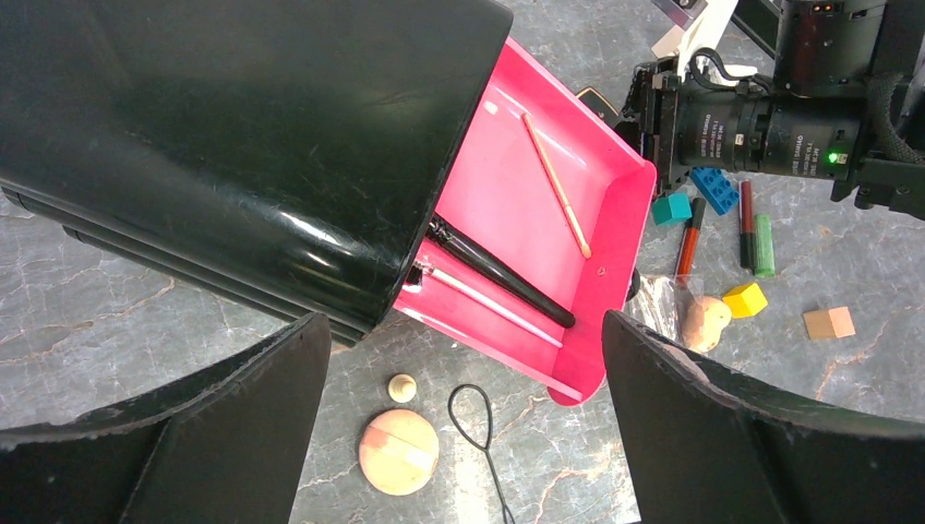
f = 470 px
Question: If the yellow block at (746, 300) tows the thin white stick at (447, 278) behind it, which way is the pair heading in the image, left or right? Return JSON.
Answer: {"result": "right"}

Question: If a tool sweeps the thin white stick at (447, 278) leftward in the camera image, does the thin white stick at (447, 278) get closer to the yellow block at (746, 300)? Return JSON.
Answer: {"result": "no"}

